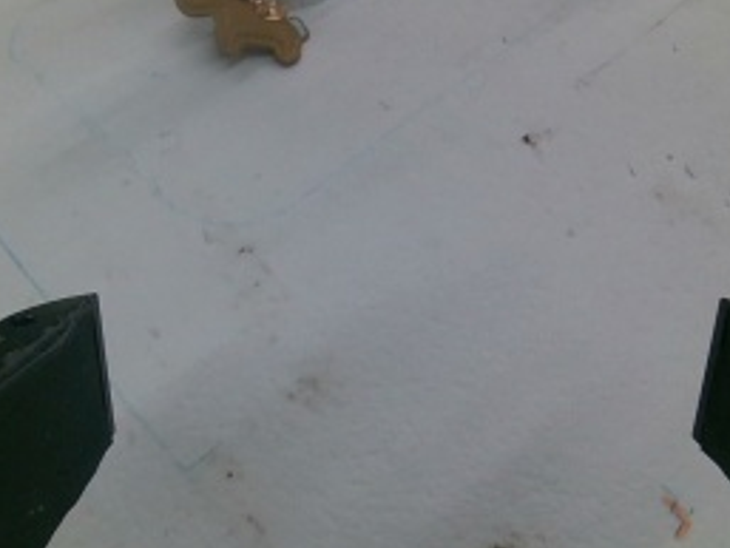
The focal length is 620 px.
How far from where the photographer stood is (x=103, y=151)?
0.766ft

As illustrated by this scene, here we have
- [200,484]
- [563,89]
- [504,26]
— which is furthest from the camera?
[504,26]

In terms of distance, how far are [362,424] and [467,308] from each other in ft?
0.168

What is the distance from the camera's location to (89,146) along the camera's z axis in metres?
0.235

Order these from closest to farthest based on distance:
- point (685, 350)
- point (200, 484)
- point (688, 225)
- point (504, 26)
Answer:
1. point (200, 484)
2. point (685, 350)
3. point (688, 225)
4. point (504, 26)

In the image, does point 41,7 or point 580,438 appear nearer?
point 580,438

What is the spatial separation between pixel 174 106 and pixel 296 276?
9.6cm

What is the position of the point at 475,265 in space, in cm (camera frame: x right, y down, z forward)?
(3.7, -0.3, 20.7)

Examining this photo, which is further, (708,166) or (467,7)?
(467,7)

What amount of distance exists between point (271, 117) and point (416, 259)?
0.281ft

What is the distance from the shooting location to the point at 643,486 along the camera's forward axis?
0.558 feet

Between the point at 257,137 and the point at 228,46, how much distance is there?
0.044 meters

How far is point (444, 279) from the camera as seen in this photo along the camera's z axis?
20.4cm

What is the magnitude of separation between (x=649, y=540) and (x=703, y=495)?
0.021 meters

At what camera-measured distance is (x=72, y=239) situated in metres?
0.212

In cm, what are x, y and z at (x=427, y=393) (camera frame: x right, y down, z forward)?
(1.8, 3.6, 18.4)

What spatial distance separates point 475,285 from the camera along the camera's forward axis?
20.3 centimetres

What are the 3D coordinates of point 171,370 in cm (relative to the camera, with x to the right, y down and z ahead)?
(-5.9, 3.0, 18.7)

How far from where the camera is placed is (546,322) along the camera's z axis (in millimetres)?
196

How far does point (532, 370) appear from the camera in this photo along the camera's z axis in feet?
0.616

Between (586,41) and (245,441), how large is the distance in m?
0.215

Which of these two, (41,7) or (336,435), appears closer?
(336,435)

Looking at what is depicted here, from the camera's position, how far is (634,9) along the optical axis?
10.92 inches
